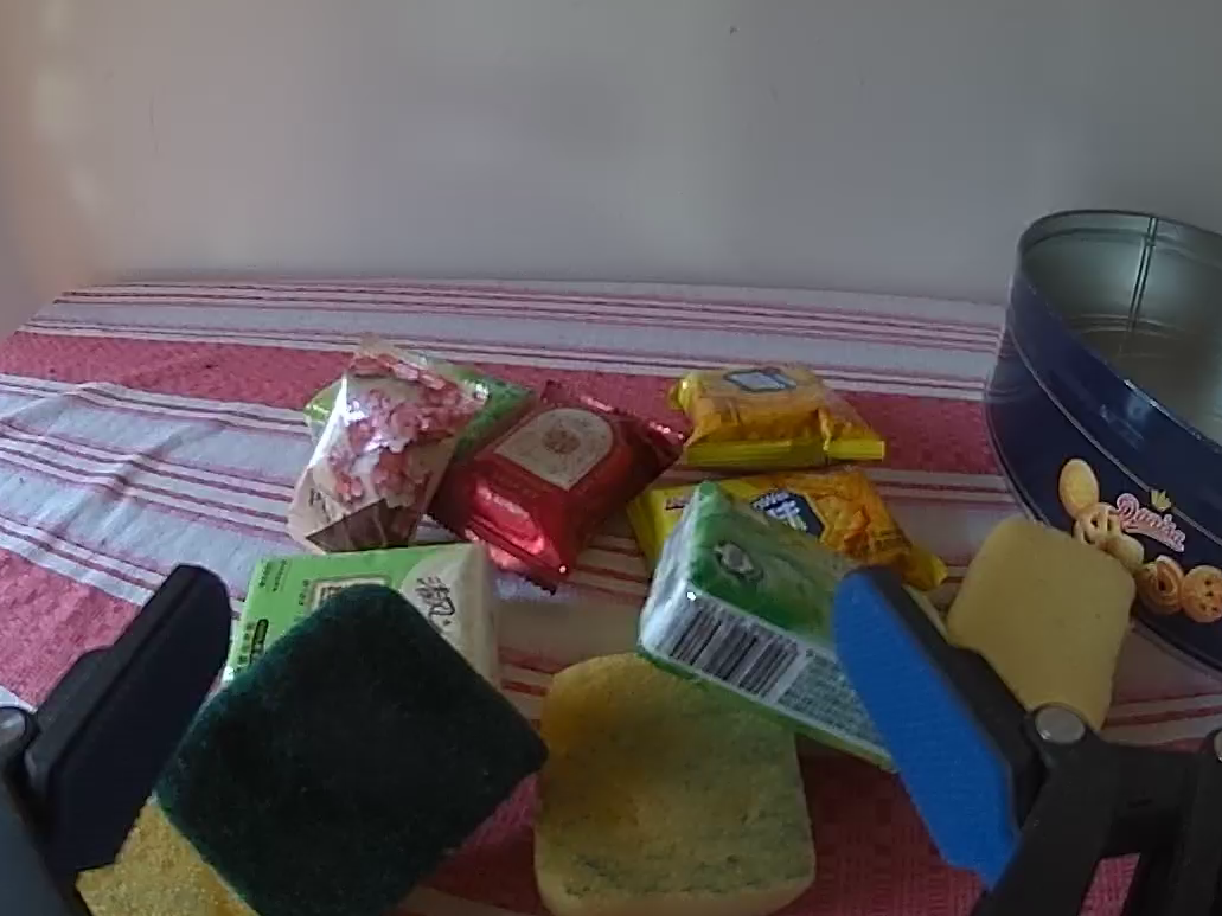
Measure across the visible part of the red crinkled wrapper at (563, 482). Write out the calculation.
True size ≈ 4.3 cm
Opposite edges: (507, 429), (603, 520)
Apparent size = √((603 − 507)² + (520 − 429)²) = 132 px
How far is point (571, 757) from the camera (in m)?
0.14
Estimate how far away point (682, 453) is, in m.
0.24
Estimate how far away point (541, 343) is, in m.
0.34
